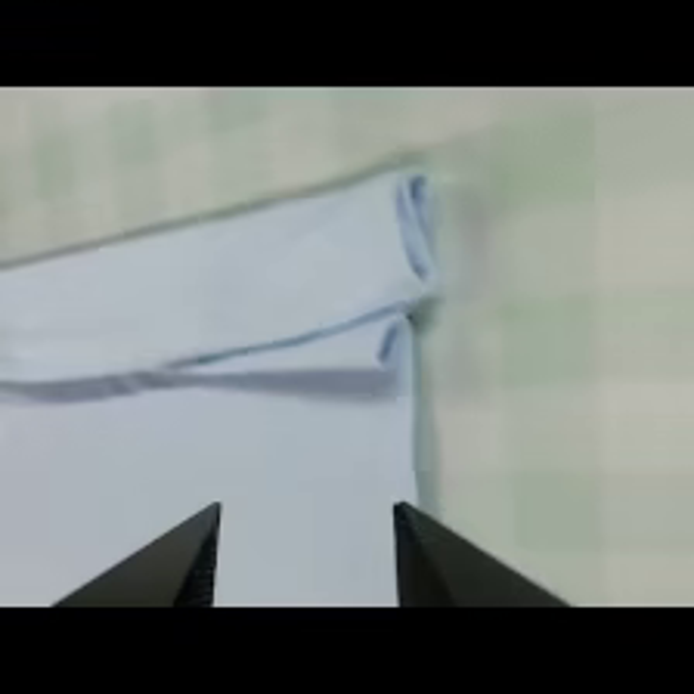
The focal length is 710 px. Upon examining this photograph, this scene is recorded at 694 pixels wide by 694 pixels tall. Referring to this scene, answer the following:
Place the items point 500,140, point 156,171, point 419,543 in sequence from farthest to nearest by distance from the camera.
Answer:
1. point 156,171
2. point 500,140
3. point 419,543

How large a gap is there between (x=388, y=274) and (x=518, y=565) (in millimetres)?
151

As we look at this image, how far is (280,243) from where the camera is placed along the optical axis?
0.377 m

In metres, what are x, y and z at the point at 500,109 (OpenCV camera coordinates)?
(0.084, -0.116, 0.299)

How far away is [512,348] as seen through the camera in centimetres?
31.6

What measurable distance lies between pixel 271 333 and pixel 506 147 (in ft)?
0.507

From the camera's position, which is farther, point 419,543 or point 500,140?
point 500,140

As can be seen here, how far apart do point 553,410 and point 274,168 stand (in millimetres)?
185

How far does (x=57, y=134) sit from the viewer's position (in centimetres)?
45.7

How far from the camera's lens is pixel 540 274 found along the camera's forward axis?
0.993 feet

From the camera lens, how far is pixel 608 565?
0.310 m

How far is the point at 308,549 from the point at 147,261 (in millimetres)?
198

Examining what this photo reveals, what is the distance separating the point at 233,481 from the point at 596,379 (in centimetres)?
21.5

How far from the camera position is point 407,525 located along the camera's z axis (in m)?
0.178

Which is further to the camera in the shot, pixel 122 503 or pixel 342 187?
pixel 122 503

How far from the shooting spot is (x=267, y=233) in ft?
1.245

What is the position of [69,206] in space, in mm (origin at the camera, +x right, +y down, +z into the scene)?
(-151, -117, 464)

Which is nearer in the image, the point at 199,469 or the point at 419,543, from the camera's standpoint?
the point at 419,543

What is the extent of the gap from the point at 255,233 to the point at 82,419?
7.72 inches

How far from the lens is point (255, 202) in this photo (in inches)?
14.96

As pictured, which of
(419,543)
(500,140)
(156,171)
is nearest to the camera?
(419,543)

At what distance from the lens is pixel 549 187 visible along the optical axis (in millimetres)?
293

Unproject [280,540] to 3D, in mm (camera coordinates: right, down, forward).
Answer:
(-12, 90, 413)
